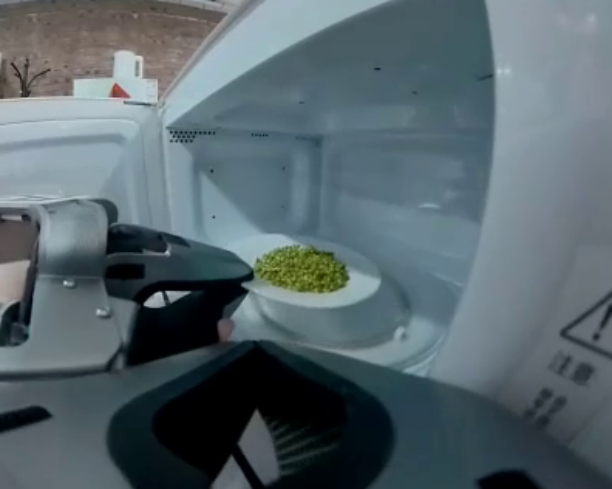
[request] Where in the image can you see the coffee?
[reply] I can't spot any coffee.
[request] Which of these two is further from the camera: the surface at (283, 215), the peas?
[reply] the surface at (283, 215)
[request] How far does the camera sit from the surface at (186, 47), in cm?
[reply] approximately 136.8 cm
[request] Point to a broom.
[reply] The camera can't see the broom from here.
